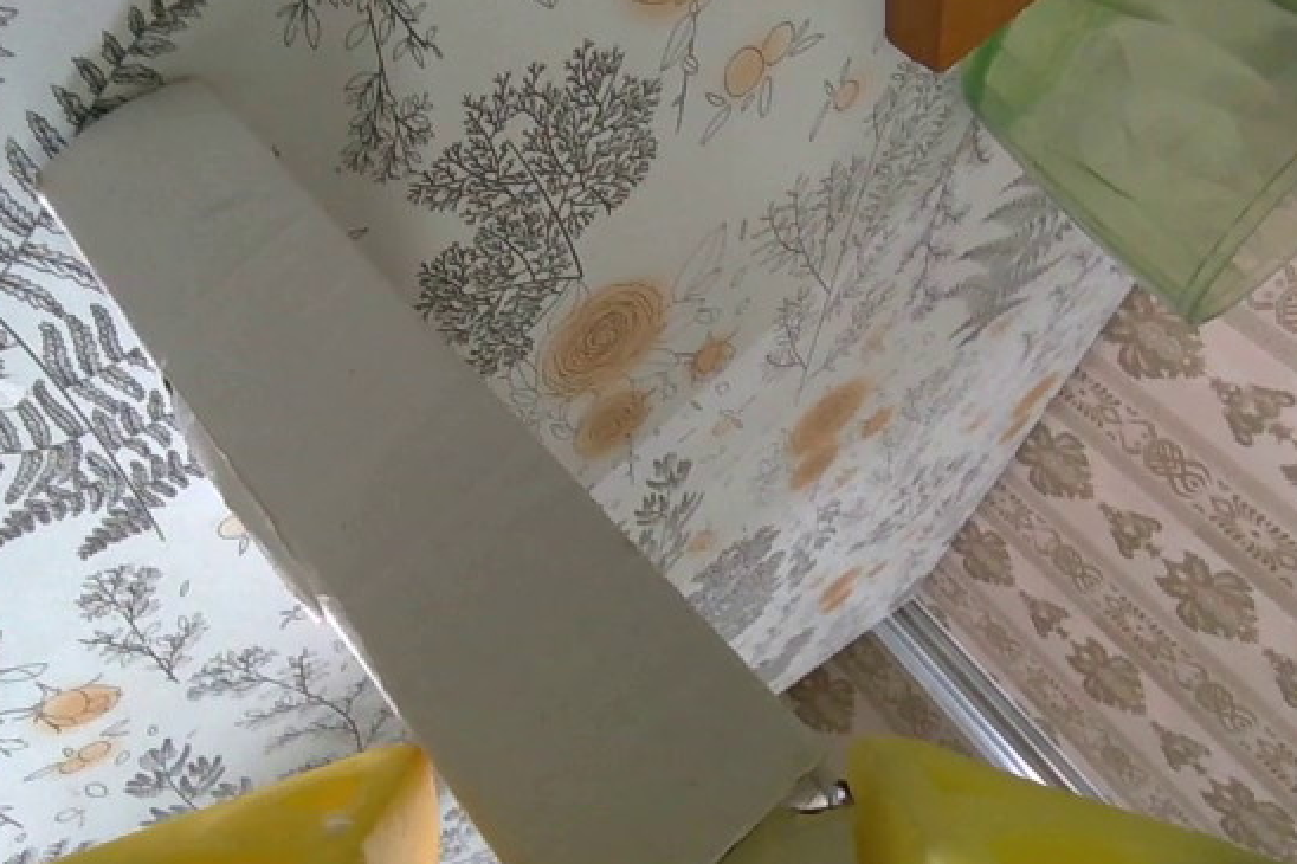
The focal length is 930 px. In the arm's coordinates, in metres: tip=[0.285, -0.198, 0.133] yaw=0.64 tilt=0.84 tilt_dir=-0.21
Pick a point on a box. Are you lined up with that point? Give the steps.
Box: at (446, 564)
Spot straight below the gripper: (636, 783)
Gap right in the picture: about -0.003 m
Gap up in the picture: about 0.007 m
Picture right, in the arm's axes = (cos(yaw), sin(yaw)) = (cos(0.64), sin(0.64)) = (0.802, 0.597)
Picture up, in the arm's axes = (-sin(yaw), cos(yaw)) = (-0.597, 0.802)
Move = gap right * picture right + gap up * picture up = -0.003 * (0.802, 0.597) + 0.007 * (-0.597, 0.802) = (-0.007, 0.004) m
New position = tip + move = (0.285, -0.198) + (-0.007, 0.004) = (0.278, -0.194) m
Length of the move = sqrt((-0.007)^2 + 0.004^2) = 0.008 m
Lined up (within 0.02 m)? 0.008 < 0.02, so yes
